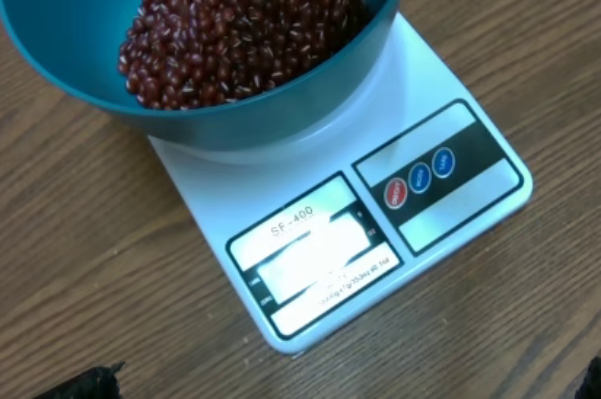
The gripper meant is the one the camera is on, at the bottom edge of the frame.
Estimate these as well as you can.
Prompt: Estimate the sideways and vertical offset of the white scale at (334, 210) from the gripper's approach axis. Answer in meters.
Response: Go 0.010 m left and 0.022 m down.

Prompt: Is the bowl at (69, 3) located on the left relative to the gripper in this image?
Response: Yep

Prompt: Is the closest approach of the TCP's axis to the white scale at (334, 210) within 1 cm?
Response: Nope

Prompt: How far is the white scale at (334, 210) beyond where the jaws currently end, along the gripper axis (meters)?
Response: Around 0.141 m to go.

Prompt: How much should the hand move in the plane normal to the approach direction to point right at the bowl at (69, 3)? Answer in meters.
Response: It's 0.129 m left and 0.071 m up.

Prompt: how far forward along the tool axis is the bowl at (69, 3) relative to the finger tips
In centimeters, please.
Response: Approx. 16.5 cm.

